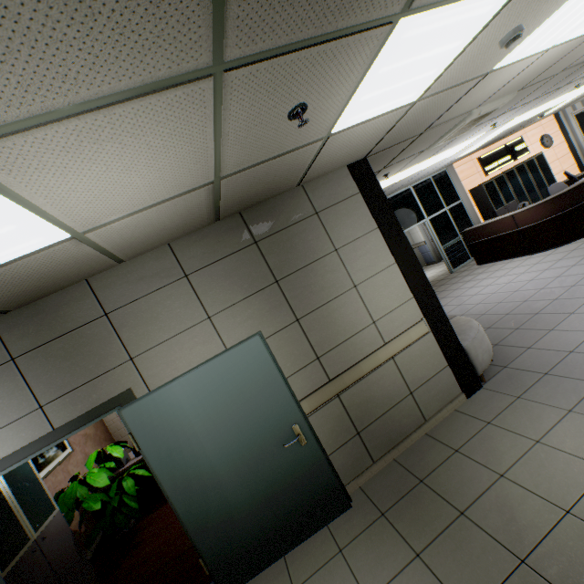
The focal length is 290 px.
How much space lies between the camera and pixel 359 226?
3.55 metres

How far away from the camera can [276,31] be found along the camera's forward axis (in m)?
1.17

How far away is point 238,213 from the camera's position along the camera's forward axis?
320 centimetres

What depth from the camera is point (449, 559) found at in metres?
2.17

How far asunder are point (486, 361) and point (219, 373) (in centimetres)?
344

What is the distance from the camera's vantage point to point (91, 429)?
20.9 ft

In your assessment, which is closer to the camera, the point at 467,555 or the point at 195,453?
the point at 467,555

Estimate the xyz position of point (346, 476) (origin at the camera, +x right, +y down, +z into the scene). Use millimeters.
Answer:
(602, 2049, 3238)

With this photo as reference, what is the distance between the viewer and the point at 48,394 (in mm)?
2623

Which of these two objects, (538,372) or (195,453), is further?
(538,372)

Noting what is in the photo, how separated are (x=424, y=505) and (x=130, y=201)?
3.45 metres

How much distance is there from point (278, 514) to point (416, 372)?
2.16m

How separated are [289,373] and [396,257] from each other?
1914 millimetres

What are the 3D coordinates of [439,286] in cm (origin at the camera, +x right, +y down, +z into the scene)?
(460, -16, 912)

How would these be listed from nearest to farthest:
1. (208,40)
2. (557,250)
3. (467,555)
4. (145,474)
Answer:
(208,40) < (467,555) < (145,474) < (557,250)

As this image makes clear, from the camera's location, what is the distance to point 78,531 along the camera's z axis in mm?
4633

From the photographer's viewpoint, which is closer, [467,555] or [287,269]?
[467,555]

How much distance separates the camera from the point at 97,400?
8.89 feet

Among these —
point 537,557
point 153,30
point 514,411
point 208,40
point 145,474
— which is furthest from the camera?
point 145,474

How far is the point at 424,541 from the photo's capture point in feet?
7.77

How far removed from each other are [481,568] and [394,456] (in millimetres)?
1363

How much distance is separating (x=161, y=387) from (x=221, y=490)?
1139 mm

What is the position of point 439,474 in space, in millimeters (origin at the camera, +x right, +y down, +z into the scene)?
(1457, 1800, 2887)
